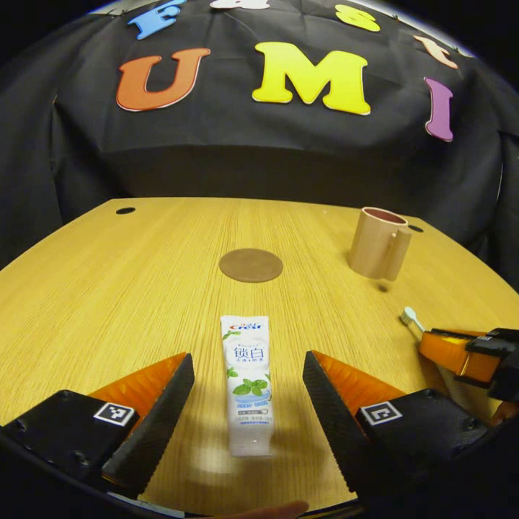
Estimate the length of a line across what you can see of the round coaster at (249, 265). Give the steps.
Actual span ~ 8.9 cm
Edges: (219, 265), (282, 265)
Span in the image = 282 - 219 = 63 px
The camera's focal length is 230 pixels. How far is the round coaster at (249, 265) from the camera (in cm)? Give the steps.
Depth = focal length * actual span / span in the image = 230 * 8.9 / 63 = 32.5 cm
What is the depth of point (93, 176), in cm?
54.5
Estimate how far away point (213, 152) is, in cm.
54.6
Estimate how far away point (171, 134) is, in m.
0.509
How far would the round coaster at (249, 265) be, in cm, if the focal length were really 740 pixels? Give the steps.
Depth = focal length * actual span / span in the image = 740 * 8.9 / 63 = 104.5 cm
